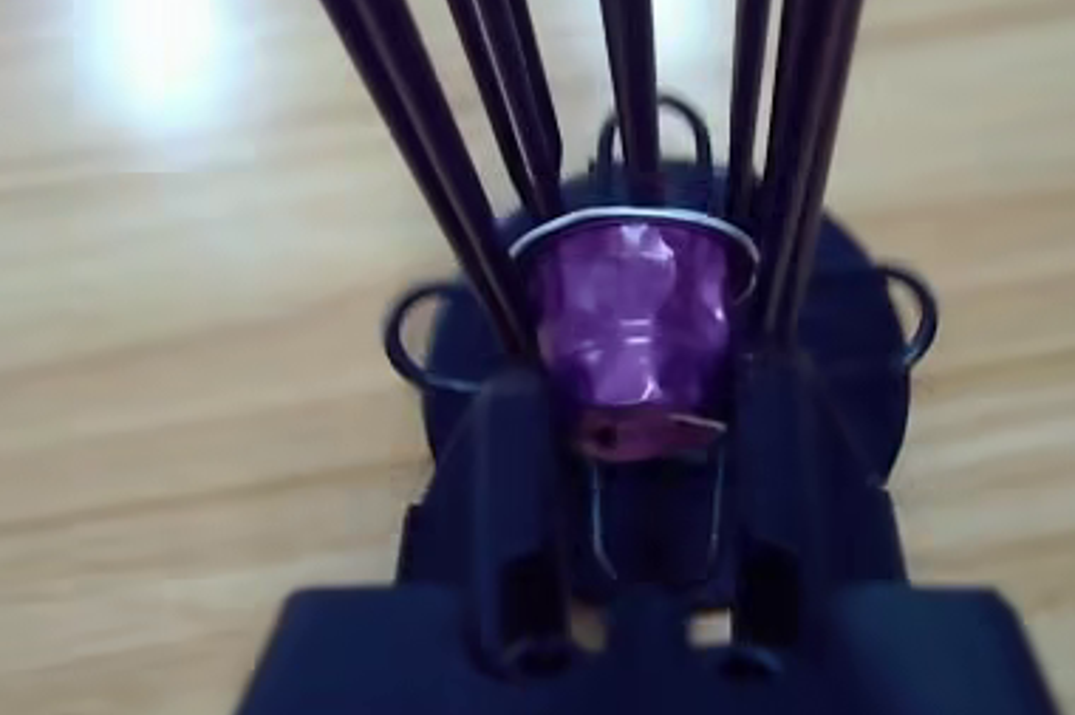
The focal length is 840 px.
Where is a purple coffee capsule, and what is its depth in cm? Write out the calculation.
Location: (637, 289)
Edge pixels: (541, 355), (740, 300)
Span in the image = √((740 - 541)² + (355 - 300)²) = 206 px
Real span ≈ 2.6 cm
Depth = focal length · real span / span in the image = 840 · 2.6 / 206 = 10.6 cm
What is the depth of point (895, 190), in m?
0.213
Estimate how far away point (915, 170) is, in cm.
21.5
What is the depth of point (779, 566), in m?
0.075
